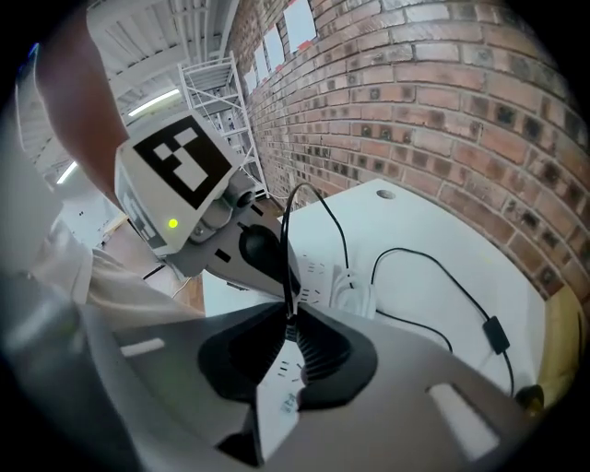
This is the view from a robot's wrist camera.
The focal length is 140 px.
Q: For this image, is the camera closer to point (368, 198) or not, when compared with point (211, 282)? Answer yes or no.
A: No
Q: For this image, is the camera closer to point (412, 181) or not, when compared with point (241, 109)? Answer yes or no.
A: Yes
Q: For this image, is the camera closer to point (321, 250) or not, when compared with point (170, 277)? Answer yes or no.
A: Yes
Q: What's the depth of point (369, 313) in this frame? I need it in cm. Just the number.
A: 11.6
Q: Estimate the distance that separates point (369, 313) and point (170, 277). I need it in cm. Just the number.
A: 217.2
